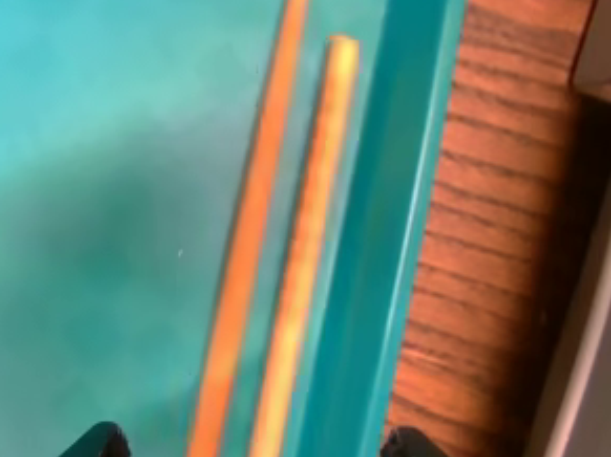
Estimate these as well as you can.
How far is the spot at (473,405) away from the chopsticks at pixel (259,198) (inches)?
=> about 3.2 in
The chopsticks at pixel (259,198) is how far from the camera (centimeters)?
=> about 17.6 cm
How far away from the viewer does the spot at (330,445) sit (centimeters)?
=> about 17.3 cm
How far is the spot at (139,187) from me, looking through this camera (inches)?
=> about 6.6 in
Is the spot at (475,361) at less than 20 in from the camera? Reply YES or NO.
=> YES
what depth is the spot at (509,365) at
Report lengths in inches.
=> about 7.6 in
